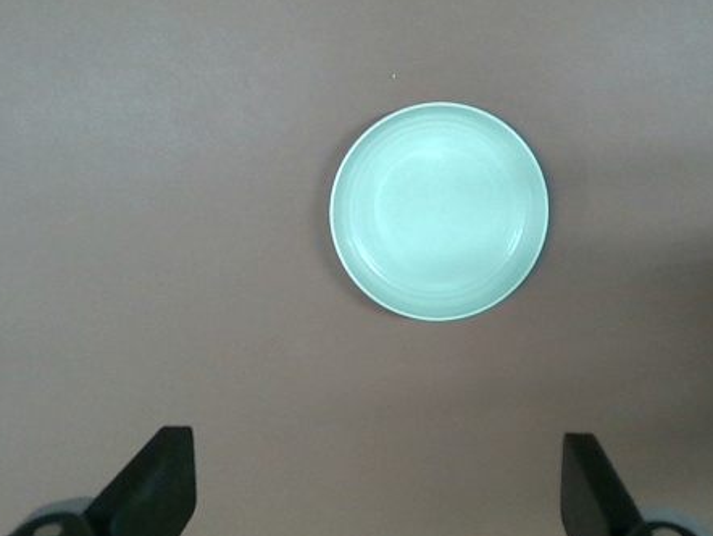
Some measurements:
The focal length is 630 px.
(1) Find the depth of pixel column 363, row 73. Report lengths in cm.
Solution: About 52.7 centimeters.
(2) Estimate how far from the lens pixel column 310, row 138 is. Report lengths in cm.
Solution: About 54.6 centimeters.
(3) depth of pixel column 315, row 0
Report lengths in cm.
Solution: About 51.6 centimeters.
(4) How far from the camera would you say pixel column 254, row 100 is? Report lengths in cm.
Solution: About 54.1 centimeters.
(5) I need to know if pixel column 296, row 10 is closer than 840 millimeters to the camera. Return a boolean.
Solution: True
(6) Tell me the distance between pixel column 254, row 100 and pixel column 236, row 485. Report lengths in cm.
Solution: About 36.0 centimeters.
